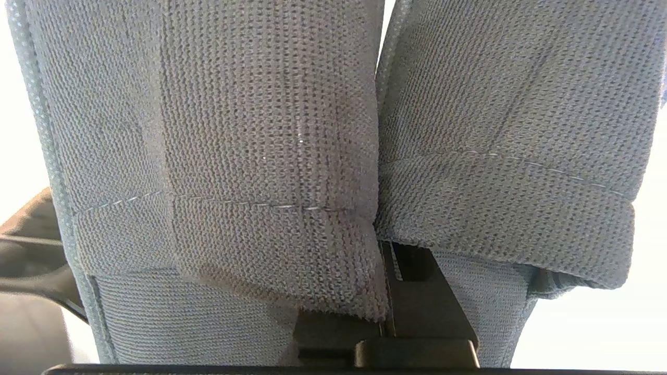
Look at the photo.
How far off is the spot at pixel (63,355) from whoever took this picture (inches)? Just the number.
10.4
Does the spot at pixel (42,322) sit beyond the 4 inches mark from the camera? True or false?
true
Guess how far the spot at pixel (54,305) is from the lens. Report lengths in inches. Just the number.
9.7
the depth at the spot at pixel (33,250) (inches)? Just the number.
11.7
Need depth of the spot at pixel (40,349) from the camera. Report lengths in inches. Just the number.
10.3
From where this photo was taken, how far away is the spot at pixel (22,360) (inches)? Just the number.
10.5
Determine the distance from the spot at pixel (40,349) to the spot at pixel (22,360). Report lengths in inches. Just the number.
0.9
